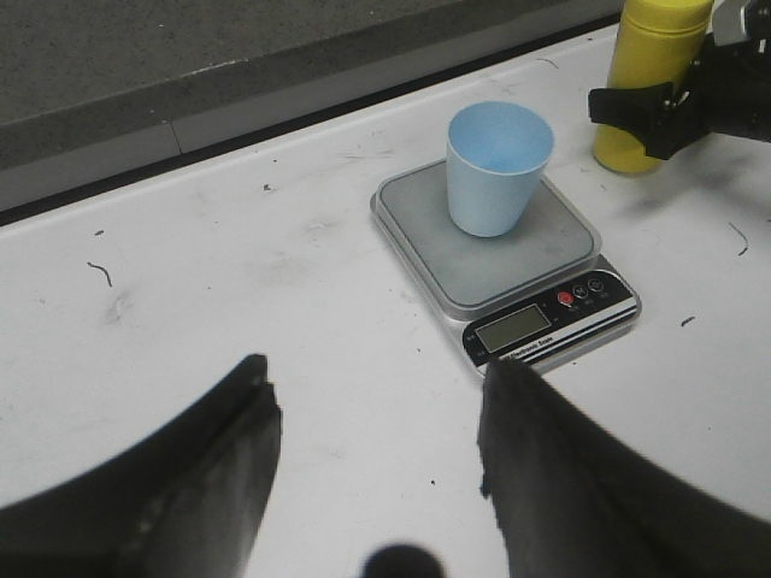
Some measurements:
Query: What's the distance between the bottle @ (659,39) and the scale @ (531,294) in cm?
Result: About 21.0 cm.
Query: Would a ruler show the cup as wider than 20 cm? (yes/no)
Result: No.
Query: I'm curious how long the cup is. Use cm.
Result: About 9.8 cm.
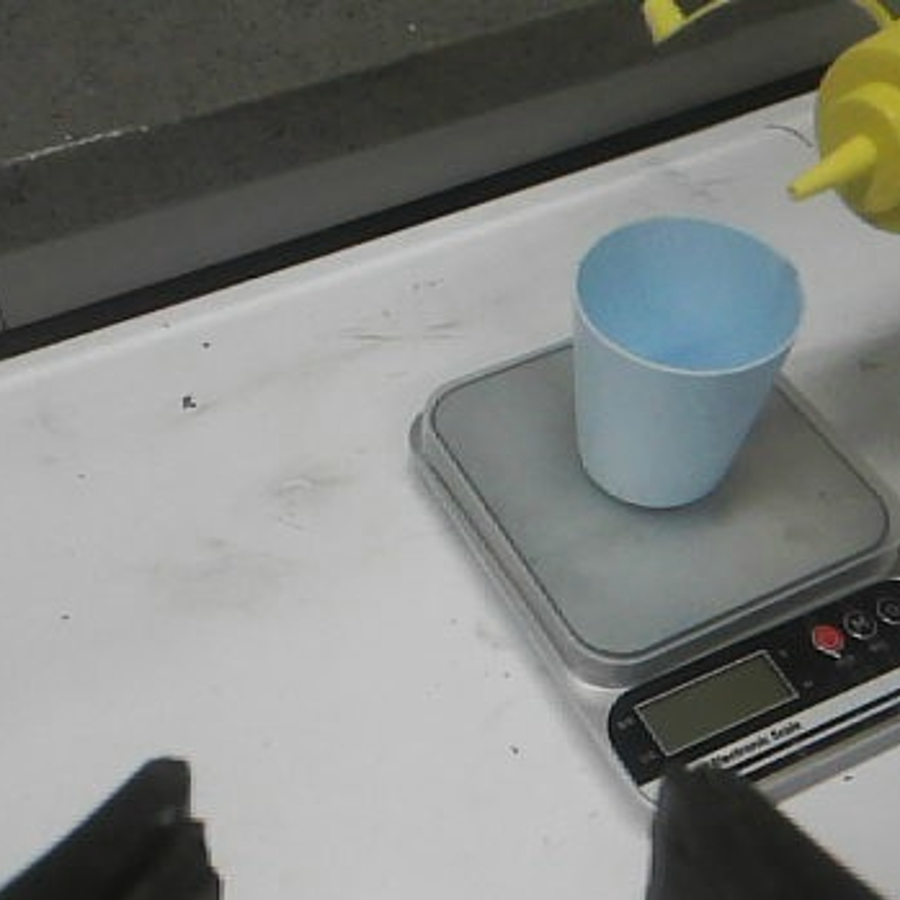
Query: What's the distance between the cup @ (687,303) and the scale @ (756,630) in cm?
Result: About 11.8 cm.
